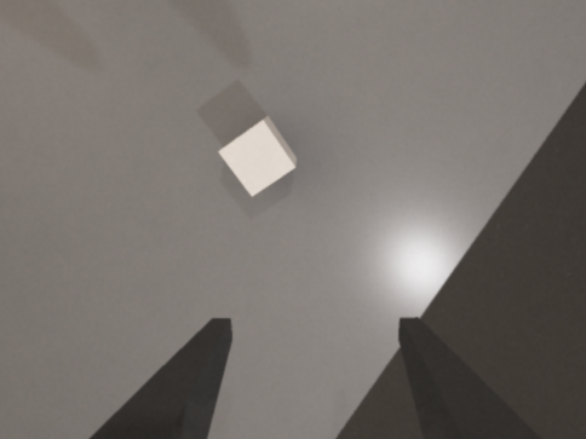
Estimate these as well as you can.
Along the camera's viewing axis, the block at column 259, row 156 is 25 cm out.
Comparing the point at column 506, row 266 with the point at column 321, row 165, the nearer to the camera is the point at column 321, row 165.
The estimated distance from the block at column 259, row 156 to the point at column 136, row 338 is 19 cm.
